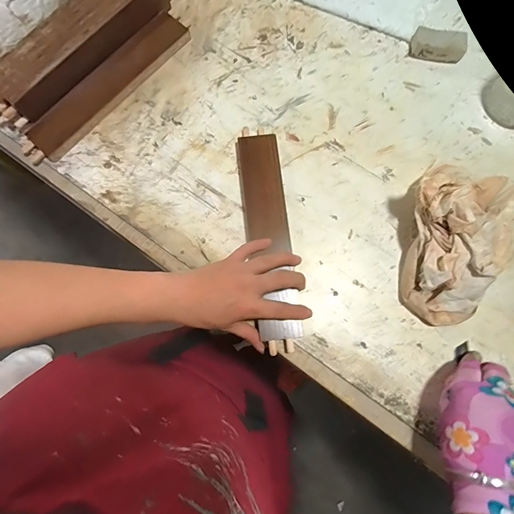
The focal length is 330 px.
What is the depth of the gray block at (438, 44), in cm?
45.4
